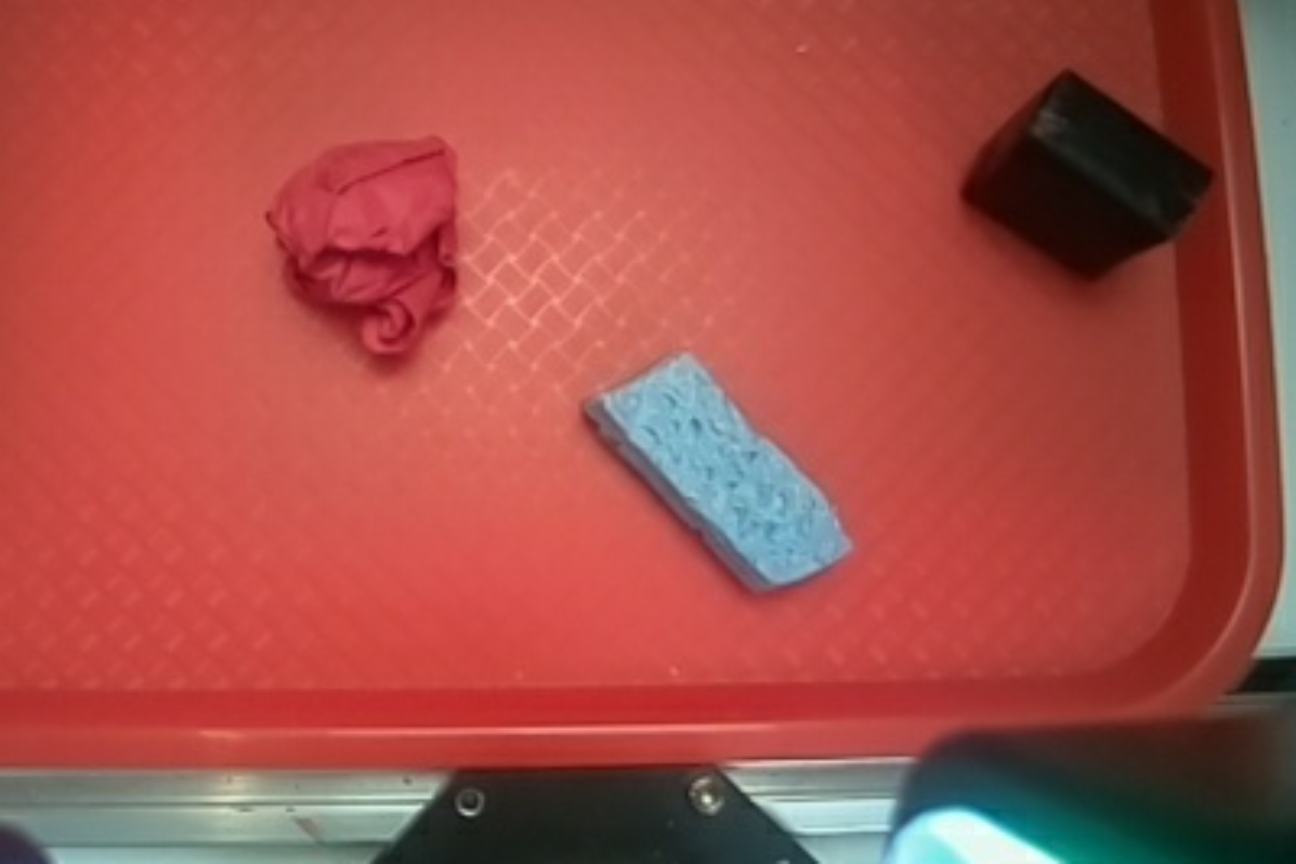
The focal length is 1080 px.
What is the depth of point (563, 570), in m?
0.29
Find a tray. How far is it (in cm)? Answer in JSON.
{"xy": [167, 531], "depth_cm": 28.3}
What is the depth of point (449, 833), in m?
0.27
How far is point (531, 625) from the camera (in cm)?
28.6
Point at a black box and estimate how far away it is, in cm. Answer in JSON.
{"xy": [1089, 170], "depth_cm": 25.4}
